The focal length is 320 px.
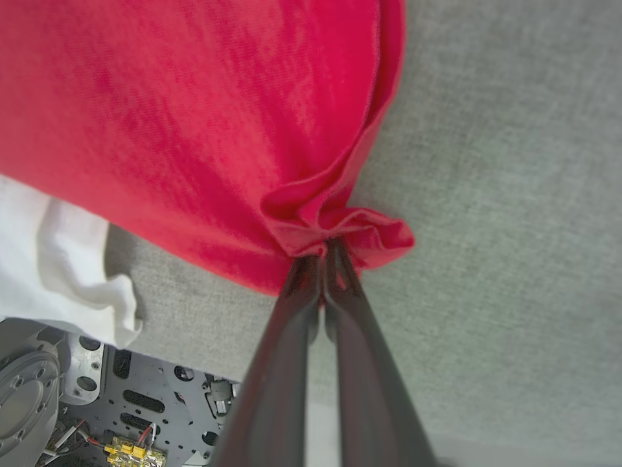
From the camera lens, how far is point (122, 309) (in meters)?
0.129

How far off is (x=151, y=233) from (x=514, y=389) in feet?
0.476

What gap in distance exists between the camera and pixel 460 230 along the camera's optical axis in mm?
97

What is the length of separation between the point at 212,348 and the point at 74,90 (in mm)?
104

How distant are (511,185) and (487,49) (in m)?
0.037

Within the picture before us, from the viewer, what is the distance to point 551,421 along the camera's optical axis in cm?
12.2

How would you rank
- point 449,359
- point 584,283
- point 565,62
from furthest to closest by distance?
point 449,359 > point 584,283 > point 565,62

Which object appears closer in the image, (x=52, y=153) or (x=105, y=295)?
(x=52, y=153)

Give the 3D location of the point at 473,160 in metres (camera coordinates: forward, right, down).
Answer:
(0.088, 0.046, -0.021)

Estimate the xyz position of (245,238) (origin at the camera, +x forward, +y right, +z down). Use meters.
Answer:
(0.102, -0.021, 0.001)

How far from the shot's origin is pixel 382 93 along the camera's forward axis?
0.081 metres

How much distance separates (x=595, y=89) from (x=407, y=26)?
52 mm

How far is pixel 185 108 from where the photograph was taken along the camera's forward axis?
9.1cm

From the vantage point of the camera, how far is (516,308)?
4.10 inches

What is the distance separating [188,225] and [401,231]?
0.068 m

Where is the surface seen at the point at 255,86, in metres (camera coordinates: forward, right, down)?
(0.086, -0.015, -0.040)

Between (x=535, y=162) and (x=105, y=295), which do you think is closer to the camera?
(x=535, y=162)

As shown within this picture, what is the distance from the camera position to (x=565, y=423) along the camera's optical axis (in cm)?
12.2

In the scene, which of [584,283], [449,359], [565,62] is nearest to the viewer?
[565,62]

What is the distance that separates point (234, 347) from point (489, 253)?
4.05 inches

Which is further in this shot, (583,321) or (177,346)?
(177,346)

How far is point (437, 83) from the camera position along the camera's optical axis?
0.266ft

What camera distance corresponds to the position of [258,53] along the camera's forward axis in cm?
8.3
